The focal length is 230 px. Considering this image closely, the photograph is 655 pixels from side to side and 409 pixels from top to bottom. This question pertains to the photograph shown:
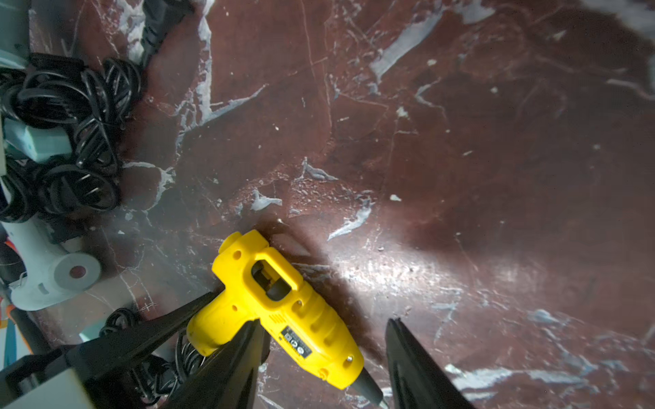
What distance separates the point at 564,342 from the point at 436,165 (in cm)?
10.0

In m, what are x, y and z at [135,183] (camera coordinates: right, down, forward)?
(-0.165, -0.015, 0.204)

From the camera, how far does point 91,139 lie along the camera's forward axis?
7.16 inches

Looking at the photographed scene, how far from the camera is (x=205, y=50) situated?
0.473 ft

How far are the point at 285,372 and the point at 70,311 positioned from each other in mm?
365

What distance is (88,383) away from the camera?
0.422 feet

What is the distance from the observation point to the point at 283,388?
0.641ft

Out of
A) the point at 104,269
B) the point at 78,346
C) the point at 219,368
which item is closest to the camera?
the point at 219,368

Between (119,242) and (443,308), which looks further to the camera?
(119,242)

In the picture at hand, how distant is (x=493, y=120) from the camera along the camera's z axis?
0.100 metres

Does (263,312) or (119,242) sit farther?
(119,242)

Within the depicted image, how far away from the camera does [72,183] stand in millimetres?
201

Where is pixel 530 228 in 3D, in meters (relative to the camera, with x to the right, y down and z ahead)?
(0.095, 0.012, 0.104)

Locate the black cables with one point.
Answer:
(71,117)

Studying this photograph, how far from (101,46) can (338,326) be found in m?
0.260

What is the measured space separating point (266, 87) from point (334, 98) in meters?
0.043

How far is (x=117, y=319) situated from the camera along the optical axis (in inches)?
9.96

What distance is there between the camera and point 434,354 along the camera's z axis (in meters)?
0.136
